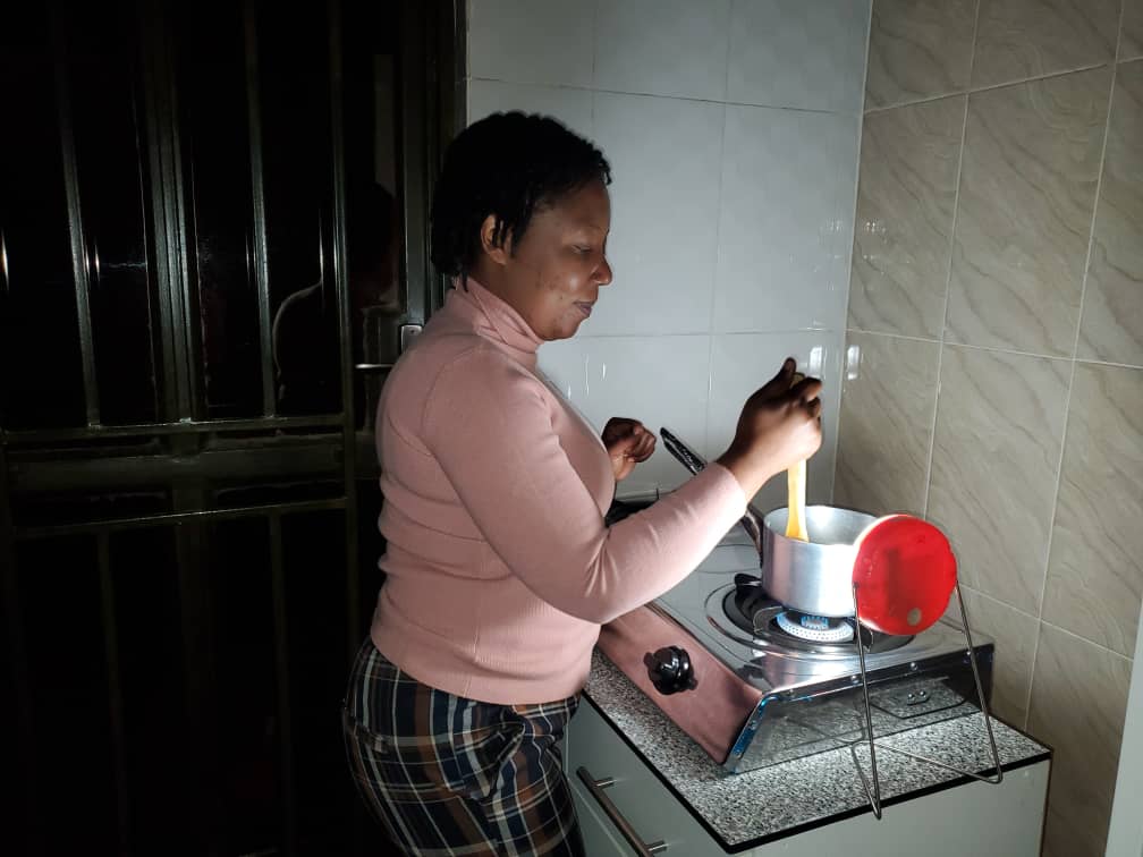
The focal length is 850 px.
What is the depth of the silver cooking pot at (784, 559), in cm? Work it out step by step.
Edges: (659, 429), (876, 520)
Actual size ~ 26.7 cm
Size in the image = sqrt((876 - 659)**2 + (520 - 429)**2) = 235 px
Distance = focal length * actual size / size in the image = 850 * 26.7 / 235 = 96.6 cm
